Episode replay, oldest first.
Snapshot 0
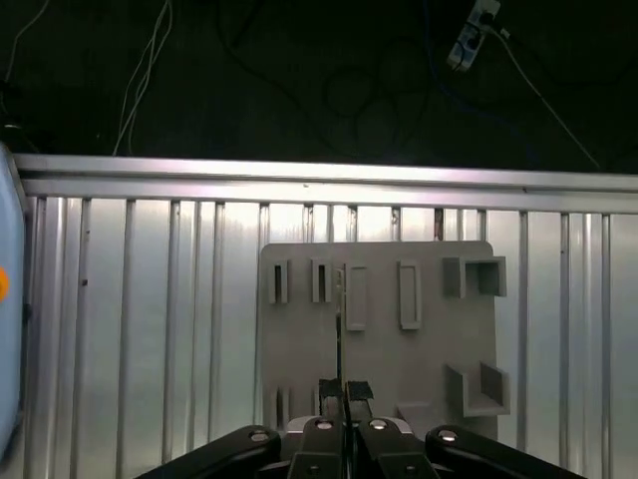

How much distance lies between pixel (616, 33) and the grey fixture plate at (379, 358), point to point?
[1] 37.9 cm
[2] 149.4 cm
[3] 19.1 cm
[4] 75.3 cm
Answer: [2] 149.4 cm
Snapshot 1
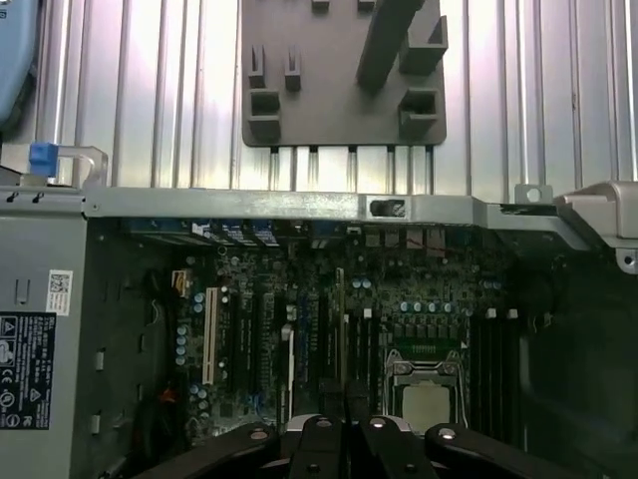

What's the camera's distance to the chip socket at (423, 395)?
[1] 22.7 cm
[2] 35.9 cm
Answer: [2] 35.9 cm
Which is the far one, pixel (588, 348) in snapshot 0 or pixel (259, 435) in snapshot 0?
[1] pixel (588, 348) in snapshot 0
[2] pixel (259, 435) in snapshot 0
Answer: [1] pixel (588, 348) in snapshot 0
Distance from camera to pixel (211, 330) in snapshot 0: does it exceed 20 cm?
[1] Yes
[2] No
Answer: [1] Yes
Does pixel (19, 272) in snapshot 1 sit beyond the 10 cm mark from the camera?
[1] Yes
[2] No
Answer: [1] Yes
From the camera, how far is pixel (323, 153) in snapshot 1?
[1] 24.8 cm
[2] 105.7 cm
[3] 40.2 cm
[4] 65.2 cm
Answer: [3] 40.2 cm
